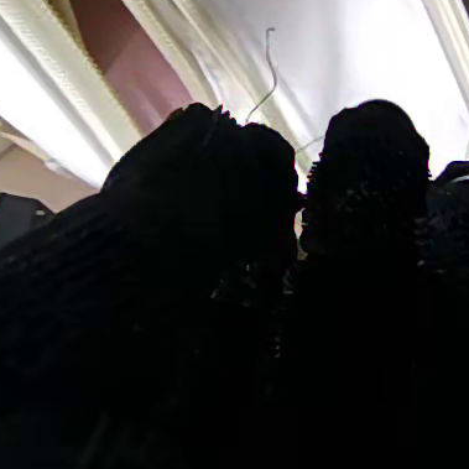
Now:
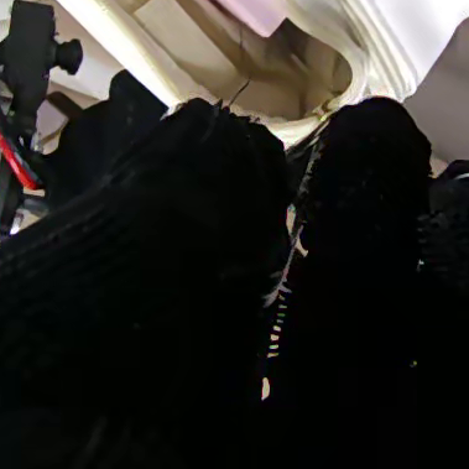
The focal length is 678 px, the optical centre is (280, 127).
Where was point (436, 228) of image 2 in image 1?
on the gripper
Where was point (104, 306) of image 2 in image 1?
on the gripper
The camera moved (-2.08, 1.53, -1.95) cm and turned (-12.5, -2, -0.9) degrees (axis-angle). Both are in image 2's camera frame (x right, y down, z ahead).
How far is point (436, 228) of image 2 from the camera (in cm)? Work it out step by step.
In image 1: it moves with the camera, so can't triangulate
Depth by eye ≈ 10.0 cm
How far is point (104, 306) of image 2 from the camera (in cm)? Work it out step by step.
In image 1: it moves with the camera, so can't triangulate
Depth by eye ≈ 6.6 cm
